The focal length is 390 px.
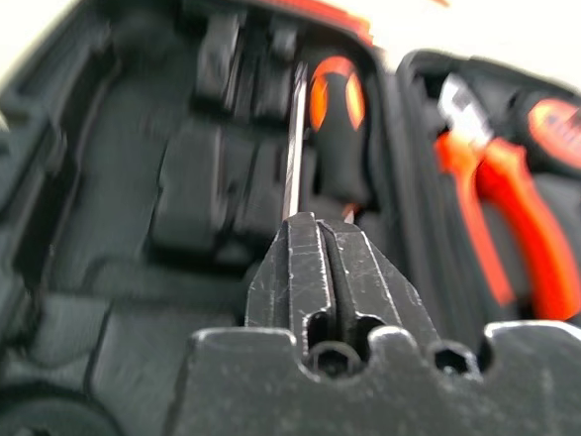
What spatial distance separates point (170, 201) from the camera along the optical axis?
0.123 meters

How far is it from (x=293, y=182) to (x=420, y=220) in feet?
0.160

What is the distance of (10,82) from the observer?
0.117 meters

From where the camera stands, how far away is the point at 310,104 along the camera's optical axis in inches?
6.44

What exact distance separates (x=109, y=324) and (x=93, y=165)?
0.203 feet

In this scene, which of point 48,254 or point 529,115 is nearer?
point 48,254

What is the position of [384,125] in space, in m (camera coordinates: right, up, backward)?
(0.039, 0.039, -0.163)

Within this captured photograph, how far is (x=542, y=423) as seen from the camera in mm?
40

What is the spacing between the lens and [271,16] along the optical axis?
0.618 ft

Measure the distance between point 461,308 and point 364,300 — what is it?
7.6 cm

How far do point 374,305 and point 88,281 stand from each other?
8.9 cm

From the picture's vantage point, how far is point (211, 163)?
13.6cm

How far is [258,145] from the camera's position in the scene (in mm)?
137

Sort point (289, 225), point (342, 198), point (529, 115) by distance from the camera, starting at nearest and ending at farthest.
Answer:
point (289, 225) → point (342, 198) → point (529, 115)

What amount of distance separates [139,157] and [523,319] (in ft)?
0.499

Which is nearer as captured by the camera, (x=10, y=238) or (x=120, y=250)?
(x=10, y=238)

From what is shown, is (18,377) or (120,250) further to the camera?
(120,250)

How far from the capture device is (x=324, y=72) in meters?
0.168

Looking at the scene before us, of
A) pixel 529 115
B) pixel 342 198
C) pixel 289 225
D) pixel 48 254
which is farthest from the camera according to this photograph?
pixel 529 115

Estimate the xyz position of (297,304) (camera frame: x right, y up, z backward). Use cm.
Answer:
(0.1, -1.4, -6.2)

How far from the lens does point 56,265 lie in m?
0.114

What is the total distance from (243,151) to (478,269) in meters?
0.092

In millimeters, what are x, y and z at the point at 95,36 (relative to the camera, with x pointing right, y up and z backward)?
(-76, 71, -151)
